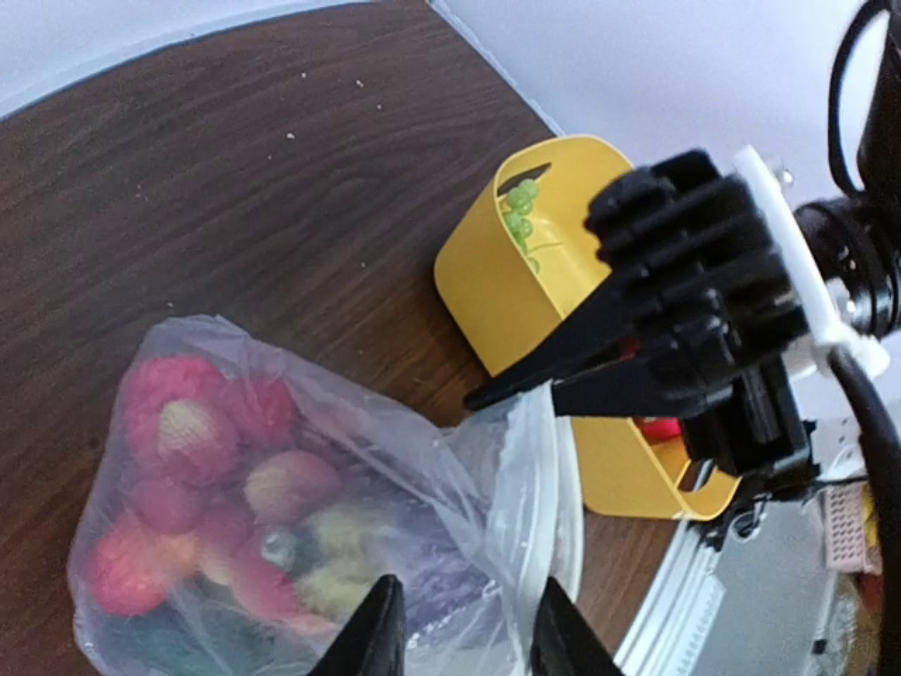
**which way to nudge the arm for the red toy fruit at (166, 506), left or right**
Left.

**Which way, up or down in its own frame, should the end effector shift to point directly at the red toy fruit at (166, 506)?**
It's down.

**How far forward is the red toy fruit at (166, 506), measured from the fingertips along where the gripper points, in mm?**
The red toy fruit at (166, 506): 91mm.

